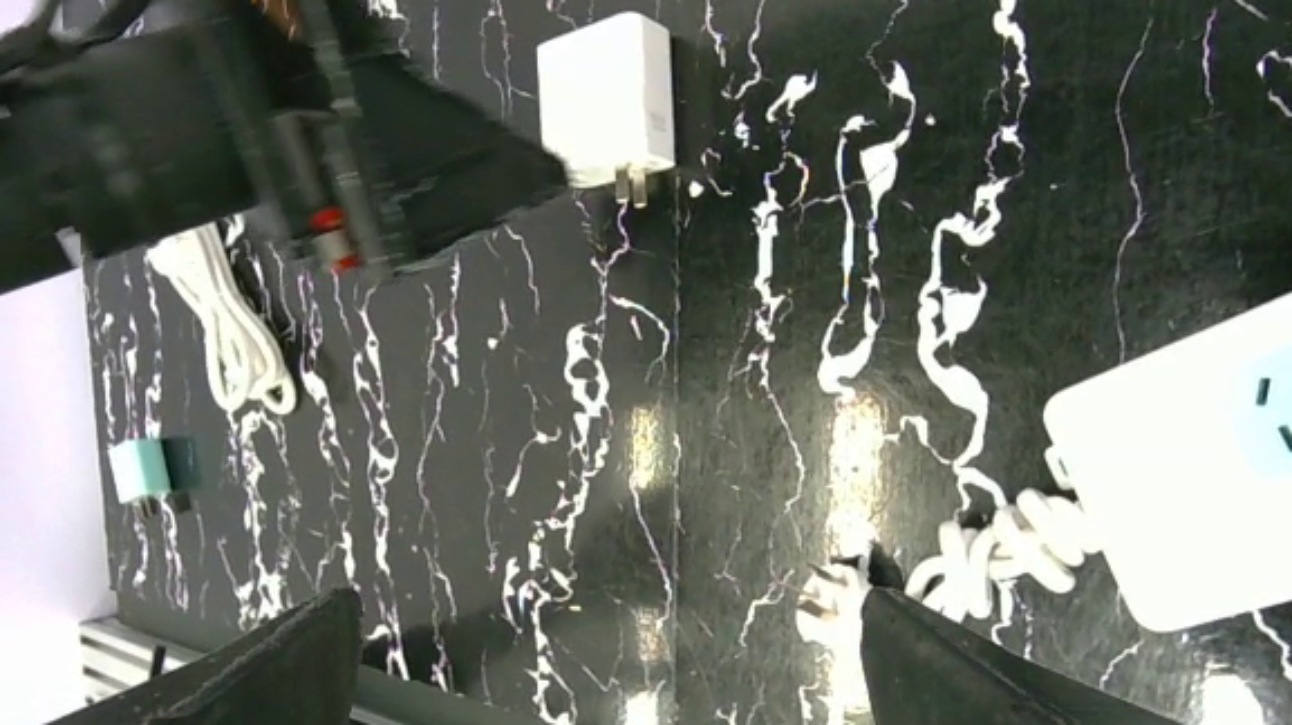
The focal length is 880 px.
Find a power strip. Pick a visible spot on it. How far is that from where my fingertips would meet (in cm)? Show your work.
Where the fingertips would meet: at (607, 607), depth: about 14.9 cm
Power strip: at (1212, 484), depth: about 24.8 cm
Ahead = object depth - fingertip depth = 24.8 - 14.9 = 9.9 cm
Right of the fingertips: about 17.1 cm
Down from the fingertips: about -2.2 cm
Distance = sqrt(ahead^2 + right^2 + down^2) = sqrt(9.9^2 + 17.1^2 + (-2.2)^2) = 19.9 cm
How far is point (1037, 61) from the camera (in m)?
0.29
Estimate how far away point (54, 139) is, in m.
0.24
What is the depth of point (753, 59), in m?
0.35
